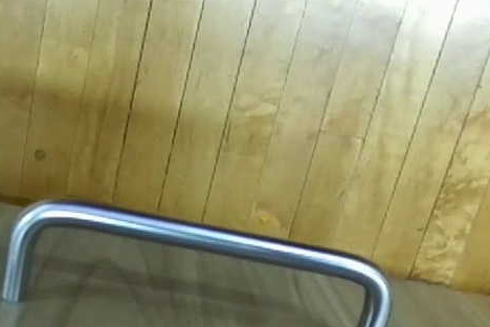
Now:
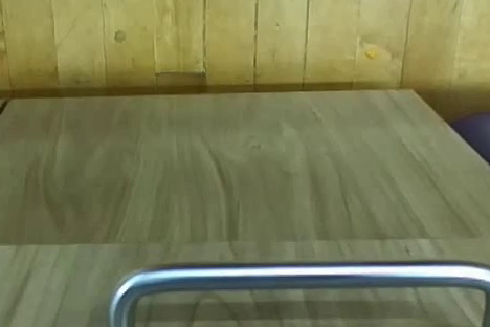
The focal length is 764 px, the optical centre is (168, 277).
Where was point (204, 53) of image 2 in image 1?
[115, 187]
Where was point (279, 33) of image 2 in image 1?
[185, 183]
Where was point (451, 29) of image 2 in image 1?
[335, 213]
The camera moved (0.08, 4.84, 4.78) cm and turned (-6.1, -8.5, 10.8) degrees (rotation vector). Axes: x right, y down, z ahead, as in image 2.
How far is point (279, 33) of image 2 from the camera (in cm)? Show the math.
Match in image 1: (185, 183)
Lens distortion: small
With the camera's turn undone = (185, 183) rotated by (6.1, 8.5, -10.8) degrees = (274, 85)
Shift in y = 85 - 33 = 52 px
Pixels from centre = 85 - 277 = -192 px
Depth = (focal length · move down - pixels from centre · move ahead) / shift = (764 · 4.84 - (-192) · 4.78) / 52 = (3697.76 - (-917.76)) / 52 = 4615.52 / 52 = 88.8 cm
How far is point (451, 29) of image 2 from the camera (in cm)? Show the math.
Match in image 1: (335, 213)
Lens distortion: small
With the camera's turn undone = (335, 213) rotated by (6.1, 8.5, -10.8) degrees = (438, 82)
Shift in y = 82 - 29 = 53 px
Pixels from centre = 82 - 277 = -195 px
Depth = (focal length · move down - pixels from centre · move ahead) / shift = (764 · 4.84 - (-195) · 4.78) / 53 = (3697.76 - (-932.1)) / 53 = 4629.86 / 53 = 87.4 cm
